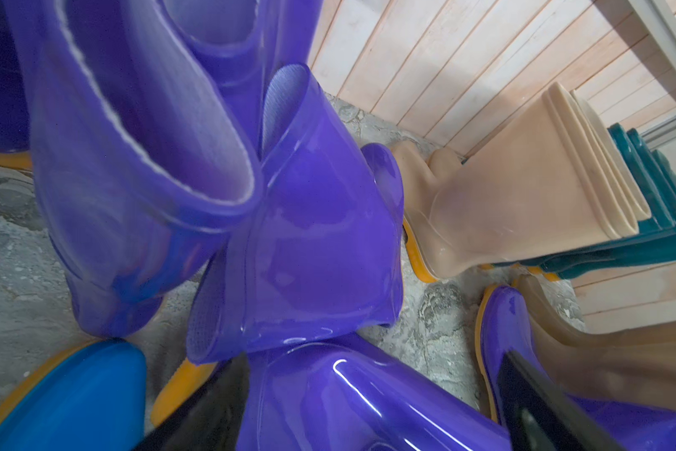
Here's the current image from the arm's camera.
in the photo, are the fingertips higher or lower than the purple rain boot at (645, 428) Higher.
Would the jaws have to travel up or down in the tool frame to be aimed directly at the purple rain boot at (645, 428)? down
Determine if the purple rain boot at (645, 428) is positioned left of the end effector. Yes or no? No.
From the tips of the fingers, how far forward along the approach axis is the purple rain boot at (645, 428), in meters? 0.074
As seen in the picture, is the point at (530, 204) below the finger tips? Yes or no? No.
